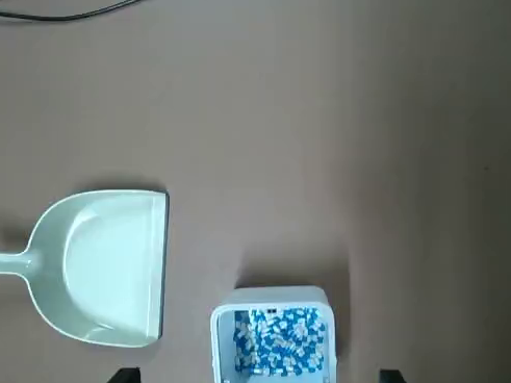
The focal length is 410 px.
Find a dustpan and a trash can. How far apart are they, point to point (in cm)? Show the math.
Dustpan: at (105, 266), depth ≈ 60.8 cm
Trash can: at (272, 380), depth ≈ 58.7 cm
Gap across the image ≈ 30.1 cm
Depth gap = 60.8 - 58.7 = 2.1 cm
Straight-line distance = √(gap across the image² + depth gap²) = √(30.1² + 2.1²) = 30.2 cm
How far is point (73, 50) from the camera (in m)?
0.576
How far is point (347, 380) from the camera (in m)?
0.611
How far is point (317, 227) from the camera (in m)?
0.589
